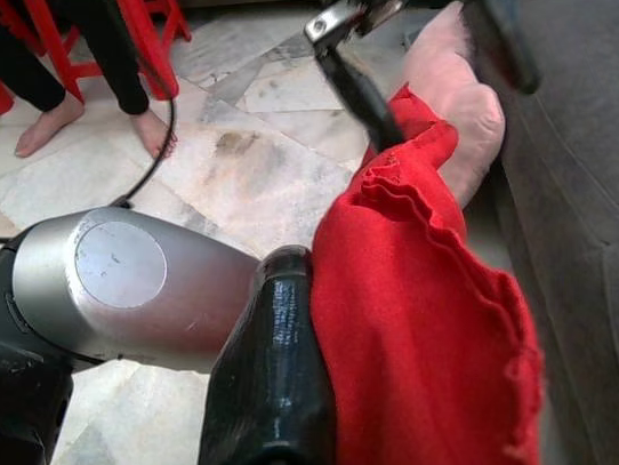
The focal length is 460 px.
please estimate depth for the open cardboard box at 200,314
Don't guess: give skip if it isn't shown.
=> skip
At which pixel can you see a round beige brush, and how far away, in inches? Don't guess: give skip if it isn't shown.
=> skip
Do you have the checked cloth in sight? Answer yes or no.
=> no
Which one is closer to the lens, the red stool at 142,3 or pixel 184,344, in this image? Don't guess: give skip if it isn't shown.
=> pixel 184,344
